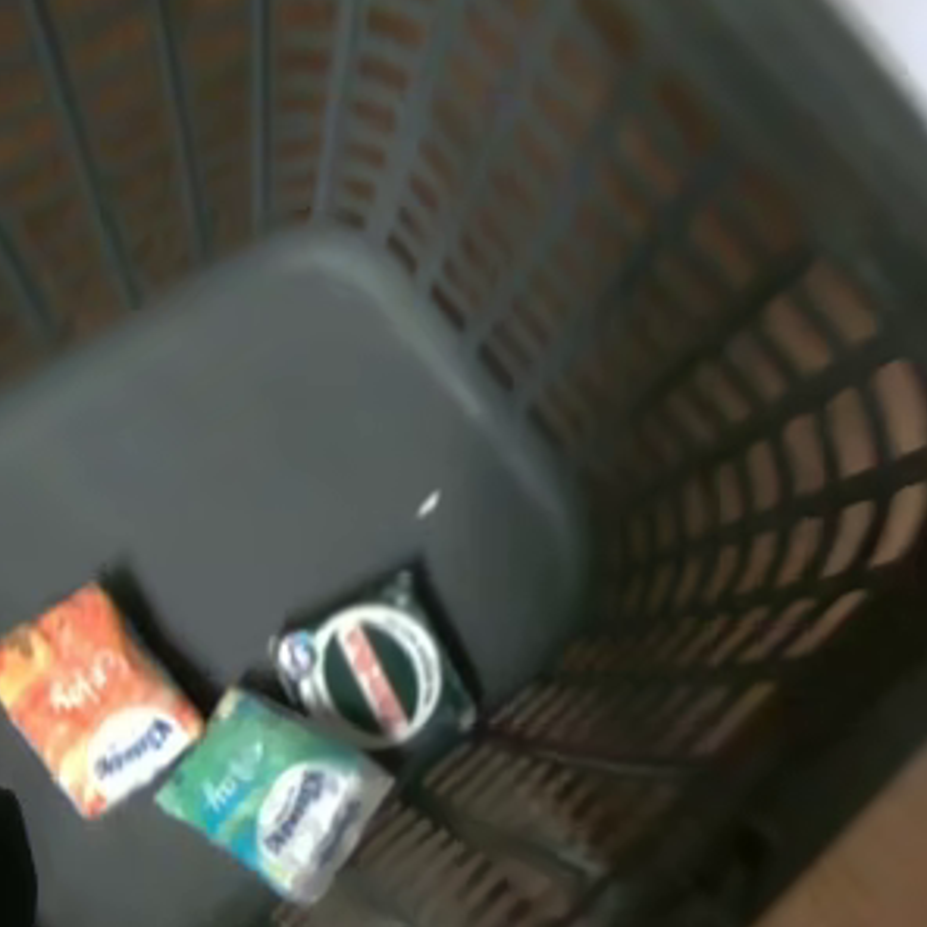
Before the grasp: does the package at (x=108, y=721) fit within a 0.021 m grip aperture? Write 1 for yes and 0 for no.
0
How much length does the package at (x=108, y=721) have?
Best guess, 0.074 m.
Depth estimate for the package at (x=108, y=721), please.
The package at (x=108, y=721) sits about 0.372 m away.
